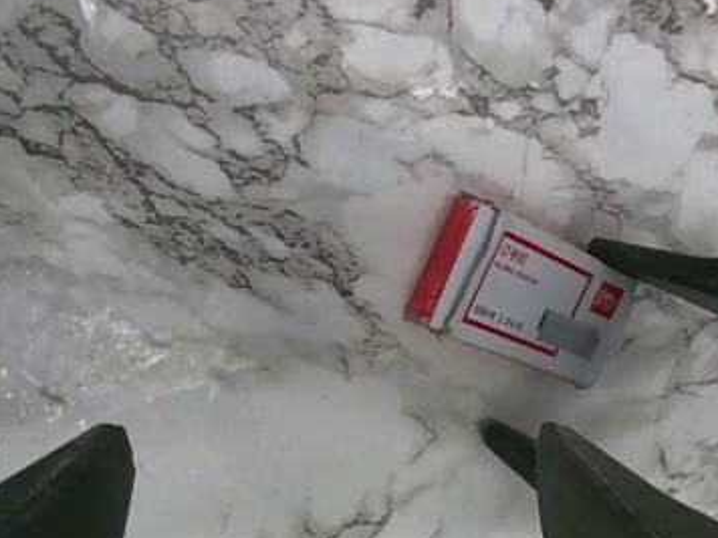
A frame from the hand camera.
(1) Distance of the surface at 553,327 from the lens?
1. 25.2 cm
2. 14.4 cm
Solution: 1.
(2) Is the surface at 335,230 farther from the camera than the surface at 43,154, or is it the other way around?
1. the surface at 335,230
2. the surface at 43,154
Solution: 1.
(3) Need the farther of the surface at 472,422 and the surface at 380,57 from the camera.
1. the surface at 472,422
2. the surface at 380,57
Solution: 1.
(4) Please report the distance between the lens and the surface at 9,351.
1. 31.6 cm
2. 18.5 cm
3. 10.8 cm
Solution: 2.
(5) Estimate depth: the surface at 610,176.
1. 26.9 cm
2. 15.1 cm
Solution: 1.
